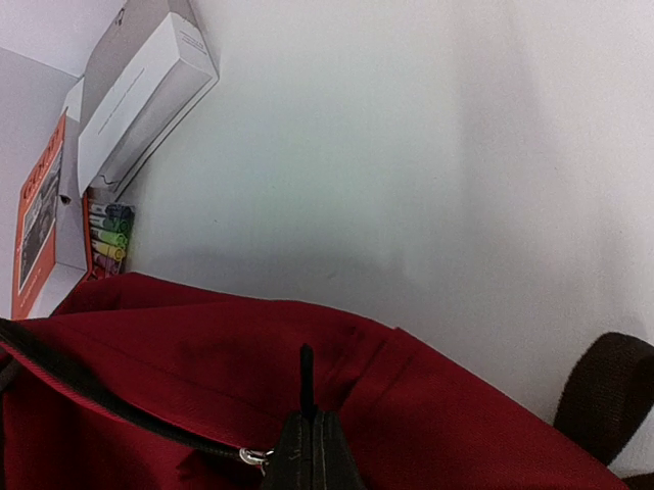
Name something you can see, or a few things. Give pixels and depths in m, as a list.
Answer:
- metal slider [250, 456]: 0.099 m
- bag [184, 347]: 0.120 m

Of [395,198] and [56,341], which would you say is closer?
[56,341]

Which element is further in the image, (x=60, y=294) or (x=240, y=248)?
(x=60, y=294)

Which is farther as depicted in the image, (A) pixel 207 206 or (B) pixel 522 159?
(A) pixel 207 206

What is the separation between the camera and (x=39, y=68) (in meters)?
0.486

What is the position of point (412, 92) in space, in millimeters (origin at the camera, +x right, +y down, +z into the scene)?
(48, -80, 168)

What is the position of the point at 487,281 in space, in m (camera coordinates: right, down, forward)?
(0.072, 0.015, 0.138)

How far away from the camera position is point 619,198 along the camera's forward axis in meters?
0.110

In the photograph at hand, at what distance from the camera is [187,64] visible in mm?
230

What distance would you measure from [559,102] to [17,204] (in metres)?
0.761

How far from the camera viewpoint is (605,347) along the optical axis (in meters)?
0.105

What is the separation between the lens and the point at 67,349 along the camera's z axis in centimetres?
11.6

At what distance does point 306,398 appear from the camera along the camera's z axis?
3.34 inches

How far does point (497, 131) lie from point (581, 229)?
0.193 feet

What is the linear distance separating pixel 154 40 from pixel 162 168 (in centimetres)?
12.1

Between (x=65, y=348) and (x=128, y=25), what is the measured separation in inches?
14.78

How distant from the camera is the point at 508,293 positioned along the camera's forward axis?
0.436ft

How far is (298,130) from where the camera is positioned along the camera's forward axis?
203 mm
